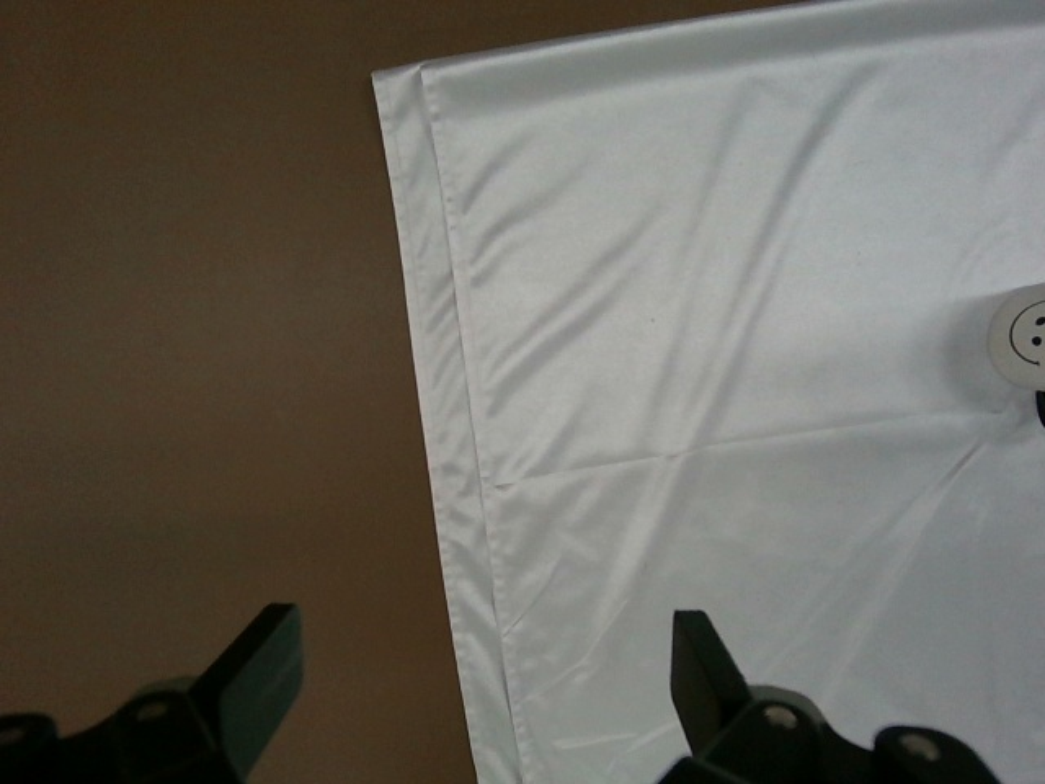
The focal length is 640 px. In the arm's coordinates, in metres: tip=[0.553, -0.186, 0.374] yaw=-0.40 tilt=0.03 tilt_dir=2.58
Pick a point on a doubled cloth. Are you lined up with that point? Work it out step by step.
Doubled cloth: at (735, 327)
Where the gripper would land: (528, 434)
Offset right in the image ≈ 0.176 m
Offset up in the image ≈ 0.087 m
Image right, in the arm's axes = (cos(yaw), sin(yaw)) = (cos(-0.40), sin(-0.40)) = (0.921, -0.389)
Image up, in the arm's axes = (-sin(yaw), cos(yaw)) = (0.389, 0.921)
Move = offset right × image right + offset up × image up = 0.176 × (0.921, -0.389) + 0.087 × (0.389, 0.921) = (0.196, 0.012) m
Target = tip + move = (0.553, -0.186) + (0.196, 0.012) = (0.749, -0.174) m
Length of the move = √(0.196² + 0.012²) = 0.196 m
Lined up (within 0.02 m)? 0.196 ≥ 0.02, so no
